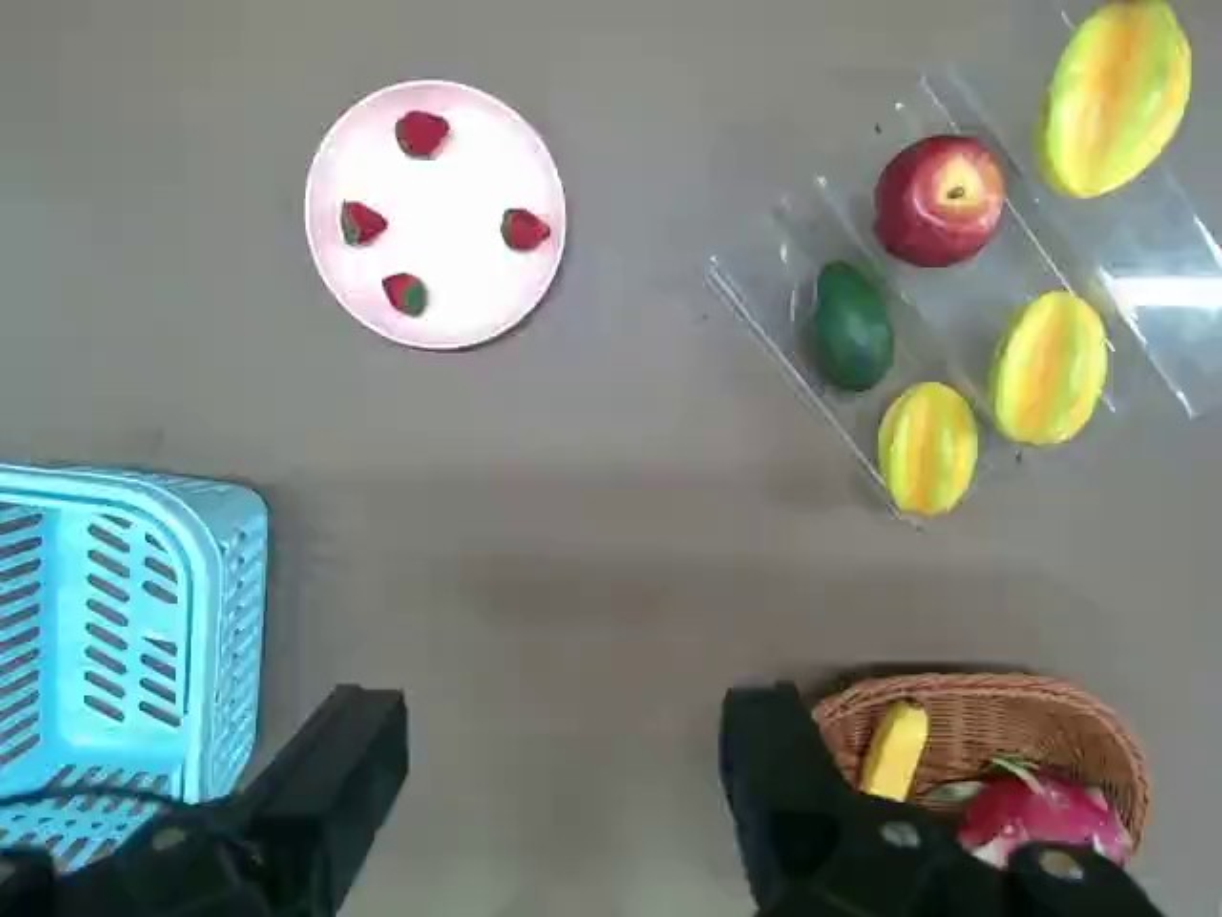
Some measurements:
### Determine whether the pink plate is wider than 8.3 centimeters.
Yes.

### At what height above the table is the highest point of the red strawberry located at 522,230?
2.6 centimeters.

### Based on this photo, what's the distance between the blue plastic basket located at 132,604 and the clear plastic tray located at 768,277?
60.1 centimeters.

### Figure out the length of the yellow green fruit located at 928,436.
10.0 centimeters.

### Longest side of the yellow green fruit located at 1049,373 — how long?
10.1 centimeters.

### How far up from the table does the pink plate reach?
1.7 centimeters.

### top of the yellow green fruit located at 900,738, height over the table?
7.0 centimeters.

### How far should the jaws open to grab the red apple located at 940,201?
7.5 centimeters.

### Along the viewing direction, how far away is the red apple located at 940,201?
44.9 centimeters.

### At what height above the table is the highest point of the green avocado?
8.5 centimeters.

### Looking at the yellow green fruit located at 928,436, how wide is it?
6.9 centimeters.

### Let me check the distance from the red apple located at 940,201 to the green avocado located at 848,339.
11.5 centimeters.

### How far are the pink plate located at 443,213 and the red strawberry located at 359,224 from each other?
6.4 centimeters.

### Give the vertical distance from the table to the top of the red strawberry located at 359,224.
2.1 centimeters.

